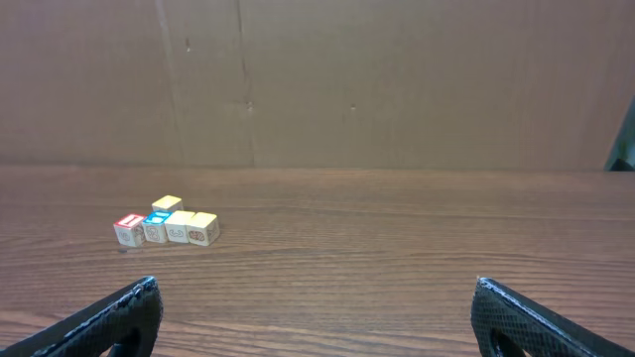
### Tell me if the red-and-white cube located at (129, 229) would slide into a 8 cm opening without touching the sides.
Yes.

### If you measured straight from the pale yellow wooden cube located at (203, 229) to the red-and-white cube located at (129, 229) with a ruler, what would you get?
Looks like 9.7 cm.

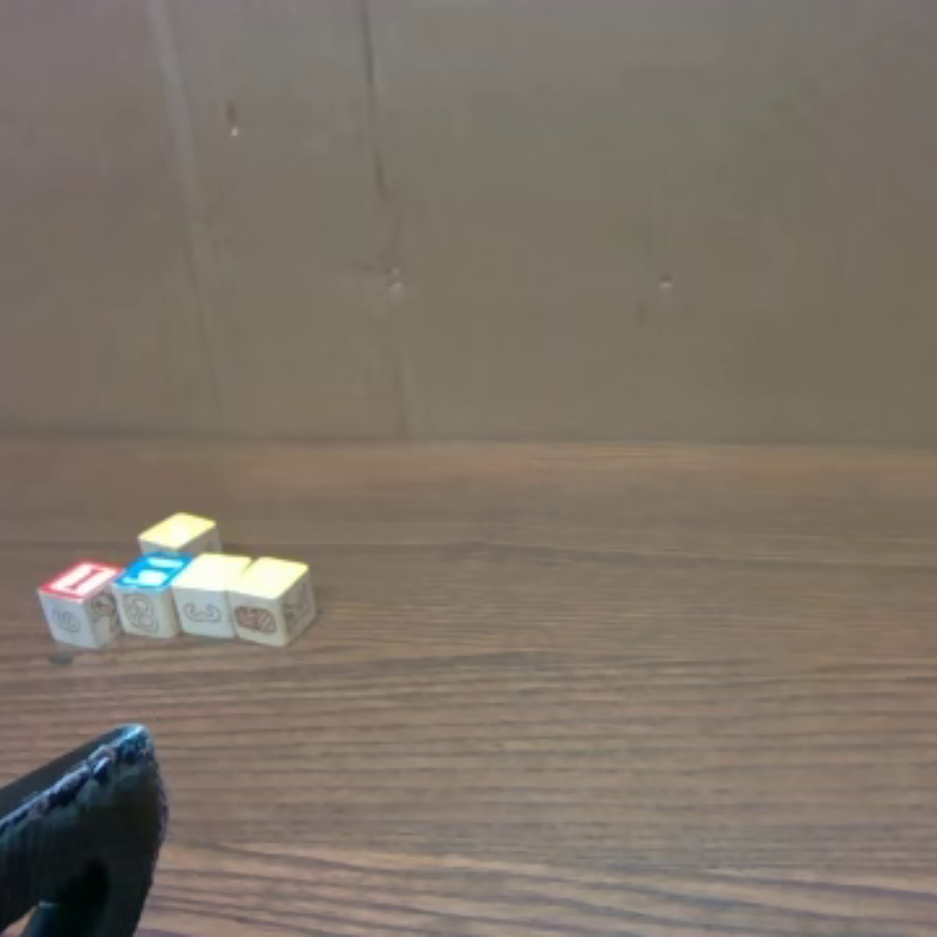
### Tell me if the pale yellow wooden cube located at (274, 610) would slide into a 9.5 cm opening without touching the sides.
Yes.

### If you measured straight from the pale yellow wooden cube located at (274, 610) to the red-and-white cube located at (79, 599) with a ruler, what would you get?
Looks like 9.7 cm.

